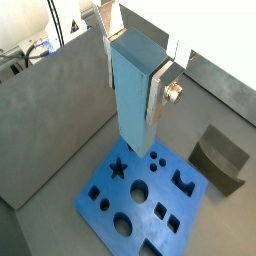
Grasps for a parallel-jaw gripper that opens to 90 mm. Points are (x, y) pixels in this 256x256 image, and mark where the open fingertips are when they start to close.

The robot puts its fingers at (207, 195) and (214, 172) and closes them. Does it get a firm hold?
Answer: No

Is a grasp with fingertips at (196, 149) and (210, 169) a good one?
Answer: No

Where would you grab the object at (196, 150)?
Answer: [[219, 190], [223, 166]]

